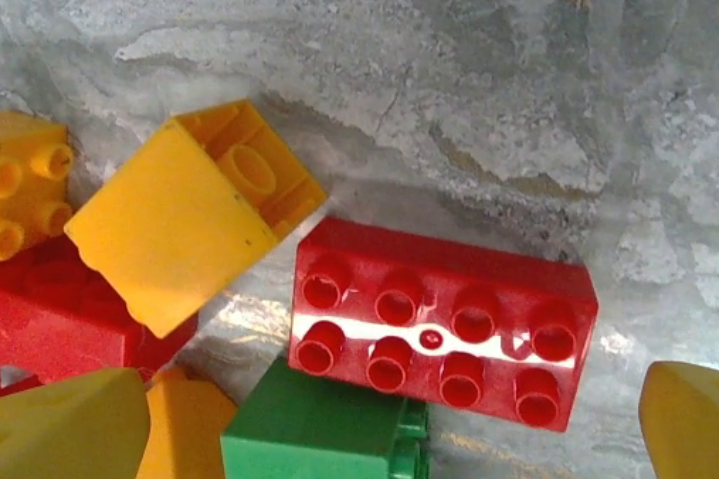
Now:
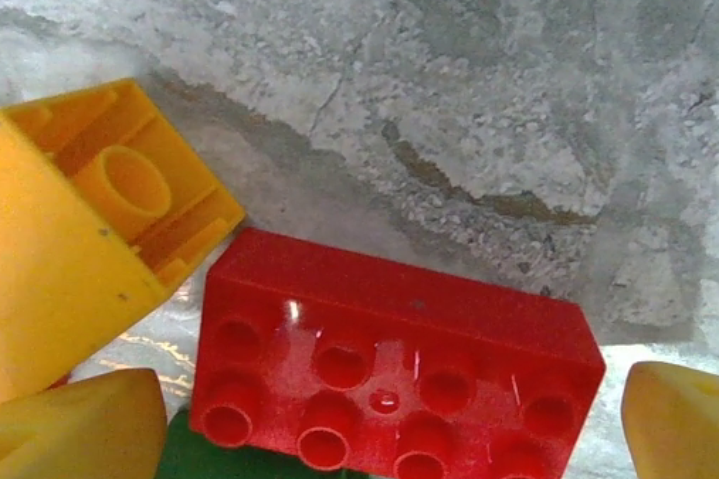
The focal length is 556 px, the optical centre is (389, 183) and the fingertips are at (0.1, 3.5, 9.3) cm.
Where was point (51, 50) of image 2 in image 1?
[191, 81]
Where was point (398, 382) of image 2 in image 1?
[441, 324]
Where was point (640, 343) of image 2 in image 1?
[644, 298]
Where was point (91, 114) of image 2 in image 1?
[222, 123]
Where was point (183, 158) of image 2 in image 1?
[283, 154]
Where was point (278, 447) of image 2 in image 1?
[352, 376]
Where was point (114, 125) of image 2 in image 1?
[236, 131]
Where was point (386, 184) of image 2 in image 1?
[433, 171]
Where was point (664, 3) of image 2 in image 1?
[639, 24]
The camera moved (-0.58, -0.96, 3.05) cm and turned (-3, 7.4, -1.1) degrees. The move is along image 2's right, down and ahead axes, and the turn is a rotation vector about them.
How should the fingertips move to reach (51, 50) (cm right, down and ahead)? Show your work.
Same point in image 1: (191, 81)
Lens distortion: small
With the camera's turn undone = (191, 81) rotated by (3, -7.4, 1.1) degrees = (105, 39)
Disparity in x = 105 - 51 = 54 px
Pixels from centre = 105 - 389 = -284 px
Depth = (focal length * move right - pixels from centre * move ahead) / disparity = (556 * (-0.58) - (-284) * 3.05) / 54 = (-322.48 - (-866.2)) / 54 = 543.72 / 54 = 10.1 cm
Right of the camera = (x - centre x) * depth / focal length = (51 - 389) * 10.1 / 556 = -6.1 cm
Down from the camera = (y - centre y) * depth / focal length = (50 - 183) * 10.1 / 556 = -2.4 cm
From the fingertips = (right, down, depth) - fingertips = (-6.1, -2.4, 10.1) - (0.1, 3.5, 9.3) = (-6.2, -5.9, 0.8) cm
Between the fingers? no
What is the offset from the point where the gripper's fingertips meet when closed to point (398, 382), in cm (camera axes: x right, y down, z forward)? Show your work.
Same point in image 1: (441, 324)
Lens distortion: small
With the camera's turn undone = (441, 324) rotated by (3, -7.4, 1.1) degrees = (366, 293)
Disparity in y = 293 - 382 = -89 px
Pixels from centre = 293 - 183 = 110 px
Depth = (focal length * move down - pixels from centre * move ahead) / disparity = (556 * (-0.96) - 110 * 3.05) / (-89) = (-533.76 - 335.5) / (-89) = -869.26 / (-89) = 9.8 cm
Right of the camera = (x - centre x) * depth / focal length = (398 - 389) * 9.8 / 556 = 0.2 cm
Down from the camera = (y - centre y) * depth / focal length = (382 - 183) * 9.8 / 556 = 3.5 cm
From the fingertips = (right, down, depth) - fingertips = (0.2, 3.5, 9.8) - (0.1, 3.5, 9.3) = (0.1, 0.0, 0.5) cm
Between the fingers? yes
